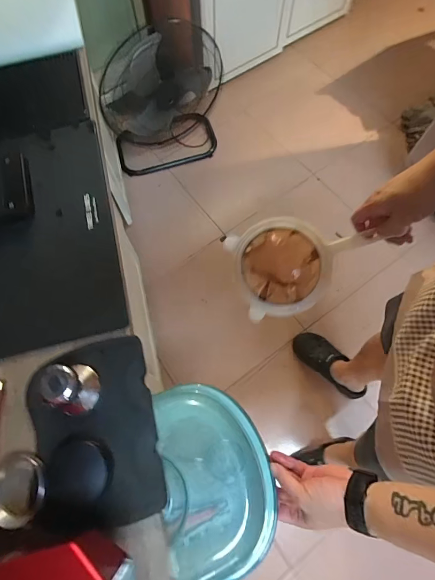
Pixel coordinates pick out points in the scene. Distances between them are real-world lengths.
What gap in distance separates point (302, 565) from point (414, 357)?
83.4 cm

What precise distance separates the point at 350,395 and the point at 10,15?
56.80 inches

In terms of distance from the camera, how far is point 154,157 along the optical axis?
5.049 feet

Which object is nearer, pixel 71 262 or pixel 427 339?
pixel 427 339

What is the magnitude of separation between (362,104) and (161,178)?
1118mm

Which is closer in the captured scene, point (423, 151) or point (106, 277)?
point (106, 277)

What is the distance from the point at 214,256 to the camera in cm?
141.3

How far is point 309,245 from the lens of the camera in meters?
0.532

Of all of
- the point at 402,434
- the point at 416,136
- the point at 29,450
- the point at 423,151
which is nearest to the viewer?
the point at 29,450

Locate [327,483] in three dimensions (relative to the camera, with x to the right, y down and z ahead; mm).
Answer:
(142, 250, 486)

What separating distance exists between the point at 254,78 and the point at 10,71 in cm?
131.2

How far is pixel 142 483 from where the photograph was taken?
0.399 meters

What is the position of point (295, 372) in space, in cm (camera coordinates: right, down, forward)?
(26.4, 27.9, 124.2)

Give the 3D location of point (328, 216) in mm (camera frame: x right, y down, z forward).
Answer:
(477, -325, 1512)

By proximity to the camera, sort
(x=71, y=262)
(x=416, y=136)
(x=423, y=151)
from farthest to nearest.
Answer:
(x=416, y=136)
(x=423, y=151)
(x=71, y=262)

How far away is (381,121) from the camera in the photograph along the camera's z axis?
1.852 meters

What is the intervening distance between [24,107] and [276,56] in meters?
1.415

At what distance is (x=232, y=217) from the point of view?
1467 millimetres

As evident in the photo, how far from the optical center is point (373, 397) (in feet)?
3.897

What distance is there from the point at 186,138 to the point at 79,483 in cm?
148.5

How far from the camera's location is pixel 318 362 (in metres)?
1.187

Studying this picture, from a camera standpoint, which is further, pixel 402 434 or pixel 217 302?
pixel 217 302

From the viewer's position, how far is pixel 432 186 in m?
0.426
